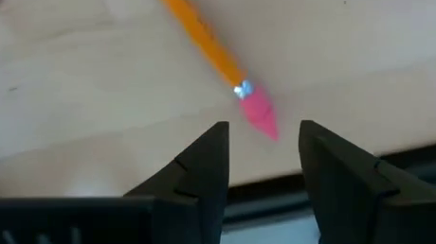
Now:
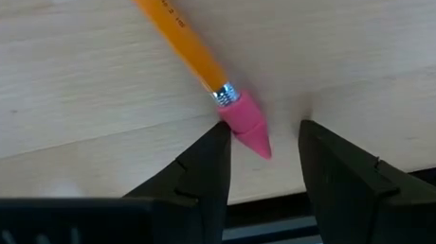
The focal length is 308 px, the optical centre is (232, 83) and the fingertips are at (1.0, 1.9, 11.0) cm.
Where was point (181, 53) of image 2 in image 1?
[211, 58]
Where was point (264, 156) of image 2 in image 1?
[272, 138]
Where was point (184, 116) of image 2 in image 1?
[211, 107]
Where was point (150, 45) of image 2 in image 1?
[187, 54]
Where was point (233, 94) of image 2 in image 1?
[249, 88]
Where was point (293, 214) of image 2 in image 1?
[290, 192]
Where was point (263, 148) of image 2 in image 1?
[271, 131]
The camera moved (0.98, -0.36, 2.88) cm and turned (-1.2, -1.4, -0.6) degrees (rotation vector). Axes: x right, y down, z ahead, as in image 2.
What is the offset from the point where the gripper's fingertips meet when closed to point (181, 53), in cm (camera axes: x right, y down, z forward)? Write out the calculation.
In image 1: (211, 58)
Lens distortion: small
Corrected for the turn = (211, 58) rotated by (1.2, 1.4, 0.6) degrees = (219, 51)
Disparity in x = 219 − 181 = 38 px
Pixels from centre = 219 − 232 = -13 px
Depth = (focal length × move right − pixels from centre × move ahead) ÷ disparity = (308 × 0.98 − (-13) × 2.88) ÷ 38 = (301.84 − (-37.44)) ÷ 38 = 339.28 ÷ 38 = 8.9 cm
Right of the camera = (x − centre x) × depth ÷ focal length = (181 − 232) × 8.9 ÷ 308 = -1.5 cm
Down from the camera = (y − centre y) × depth ÷ focal length = (53 − 83) × 8.9 ÷ 308 = -0.9 cm
Offset = (right, down, depth) − fingertips = (-1.5, -0.9, 8.9) − (1.0, 1.9, 11.0) = (-2.5, -2.8, -2.1) cm
Between the fingers? no
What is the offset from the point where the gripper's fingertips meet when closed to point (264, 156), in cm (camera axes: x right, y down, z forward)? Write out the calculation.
In image 1: (272, 138)
Lens distortion: small
Corrected for the turn = (272, 138) rotated by (1.2, 1.4, 0.6) degrees = (279, 132)
Disparity in y = 132 − 156 = -24 px
Pixels from centre = 132 − 83 = 49 px
Depth = (focal length × move down − pixels from centre × move ahead) ÷ disparity = (308 × (-0.36) − 49 × 2.88) ÷ (-24) = (-110.88 − 141.12) ÷ (-24) = -252 ÷ (-24) = 10.5 cm
Right of the camera = (x − centre x) × depth ÷ focal length = (264 − 232) × 10.5 ÷ 308 = 1.1 cm
Down from the camera = (y − centre y) × depth ÷ focal length = (156 − 83) × 10.5 ÷ 308 = 2.5 cm
Offset = (right, down, depth) − fingertips = (1.1, 2.5, 10.5) − (1.0, 1.9, 11.0) = (0.1, 0.6, -0.5) cm
Between the fingers? yes
